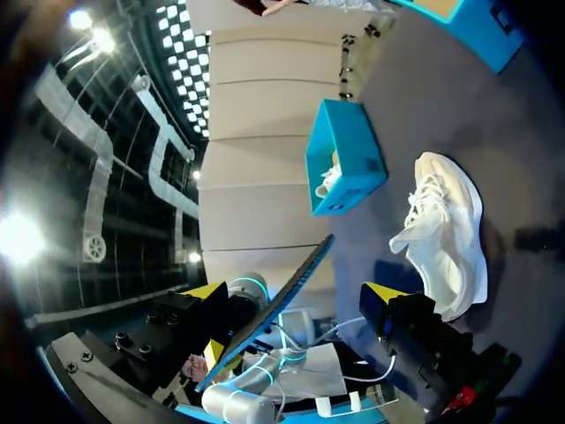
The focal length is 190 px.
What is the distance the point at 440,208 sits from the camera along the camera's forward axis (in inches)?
7.98

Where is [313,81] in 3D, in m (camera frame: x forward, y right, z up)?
(2.029, 0.251, 1.838)

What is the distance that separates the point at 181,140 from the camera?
4995mm

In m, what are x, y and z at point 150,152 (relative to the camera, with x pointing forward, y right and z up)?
(3.705, -3.948, 1.769)

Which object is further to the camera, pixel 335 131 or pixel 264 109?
pixel 264 109

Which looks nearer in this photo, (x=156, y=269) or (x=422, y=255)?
(x=422, y=255)

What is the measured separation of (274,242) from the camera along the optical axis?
6.432ft

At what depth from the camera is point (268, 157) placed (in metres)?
2.072

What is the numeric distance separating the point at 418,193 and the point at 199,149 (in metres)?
6.611

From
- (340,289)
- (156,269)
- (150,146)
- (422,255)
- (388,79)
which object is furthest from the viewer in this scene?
(156,269)

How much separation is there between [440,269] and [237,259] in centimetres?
194.6

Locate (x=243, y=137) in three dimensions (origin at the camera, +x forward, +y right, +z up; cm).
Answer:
(218.5, -67.4, 103.3)

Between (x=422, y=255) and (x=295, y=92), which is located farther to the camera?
(x=295, y=92)

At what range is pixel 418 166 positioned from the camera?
269mm

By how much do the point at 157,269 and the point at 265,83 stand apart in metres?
5.434

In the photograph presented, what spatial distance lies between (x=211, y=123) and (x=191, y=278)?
17.996ft

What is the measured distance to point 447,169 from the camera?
0.709ft

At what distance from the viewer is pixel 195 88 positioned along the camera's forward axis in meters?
3.474

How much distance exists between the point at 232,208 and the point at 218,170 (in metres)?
0.478

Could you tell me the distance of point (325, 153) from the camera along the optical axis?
82.5 cm

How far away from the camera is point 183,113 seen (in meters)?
4.249

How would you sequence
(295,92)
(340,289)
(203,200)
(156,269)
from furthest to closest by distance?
(156,269), (295,92), (203,200), (340,289)

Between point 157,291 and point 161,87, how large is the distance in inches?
226.01
